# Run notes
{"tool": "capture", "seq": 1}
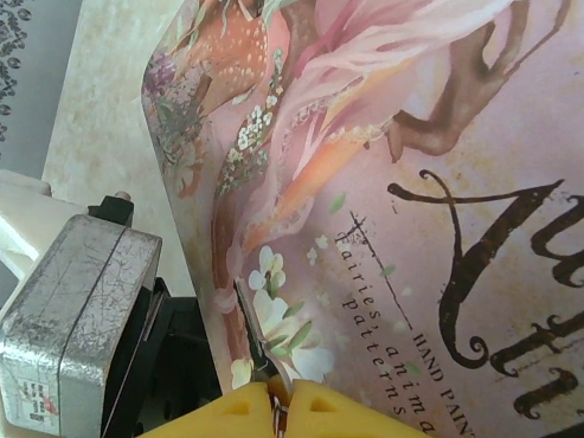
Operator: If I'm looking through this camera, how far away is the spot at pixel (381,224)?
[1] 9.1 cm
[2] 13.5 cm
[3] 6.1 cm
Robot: [1] 9.1 cm
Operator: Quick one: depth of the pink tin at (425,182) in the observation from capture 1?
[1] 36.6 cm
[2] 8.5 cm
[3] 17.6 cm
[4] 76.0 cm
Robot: [2] 8.5 cm
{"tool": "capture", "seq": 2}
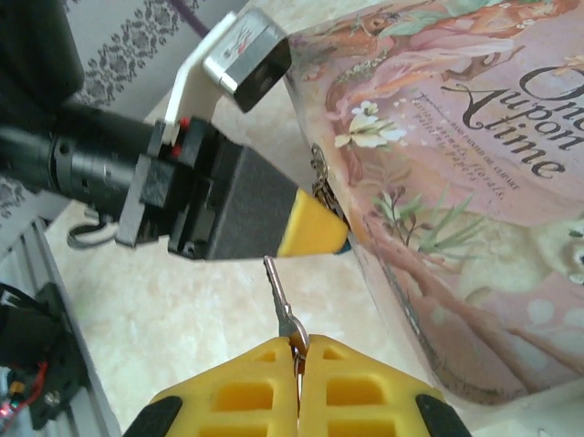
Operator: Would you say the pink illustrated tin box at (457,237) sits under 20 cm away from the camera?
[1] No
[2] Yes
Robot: [2] Yes
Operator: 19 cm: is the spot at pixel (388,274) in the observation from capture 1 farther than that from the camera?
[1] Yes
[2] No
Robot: [2] No
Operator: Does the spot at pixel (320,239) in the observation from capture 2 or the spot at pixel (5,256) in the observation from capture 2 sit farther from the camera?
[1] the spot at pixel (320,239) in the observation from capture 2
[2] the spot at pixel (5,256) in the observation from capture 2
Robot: [2] the spot at pixel (5,256) in the observation from capture 2
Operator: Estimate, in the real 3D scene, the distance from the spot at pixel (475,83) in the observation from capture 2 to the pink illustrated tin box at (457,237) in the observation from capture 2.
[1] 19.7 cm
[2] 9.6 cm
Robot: [2] 9.6 cm
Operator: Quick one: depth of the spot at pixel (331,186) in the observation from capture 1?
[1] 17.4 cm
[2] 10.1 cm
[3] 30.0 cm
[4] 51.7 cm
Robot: [2] 10.1 cm
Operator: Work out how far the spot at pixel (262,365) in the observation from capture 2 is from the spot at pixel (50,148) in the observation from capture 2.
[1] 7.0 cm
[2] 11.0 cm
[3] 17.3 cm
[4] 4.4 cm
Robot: [3] 17.3 cm
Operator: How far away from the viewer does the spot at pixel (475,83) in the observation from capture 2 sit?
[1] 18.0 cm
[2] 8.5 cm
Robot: [1] 18.0 cm
